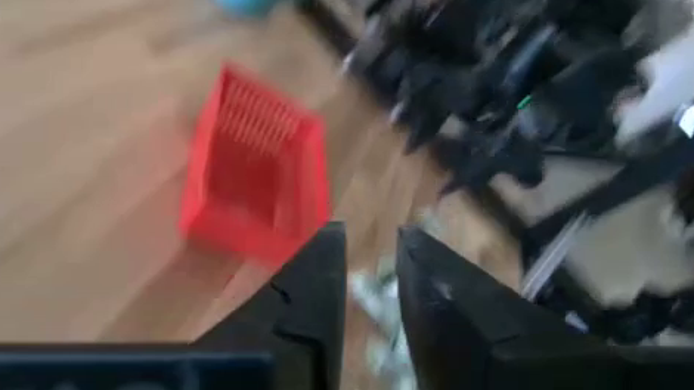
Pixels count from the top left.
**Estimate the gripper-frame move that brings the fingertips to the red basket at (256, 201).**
Using the gripper's own axes, the move from the fingertips to the red basket at (256, 201) is 7.8 cm to the left, 11.6 cm down and 28.7 cm forward.

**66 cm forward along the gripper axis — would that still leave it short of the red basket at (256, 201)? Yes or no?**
no

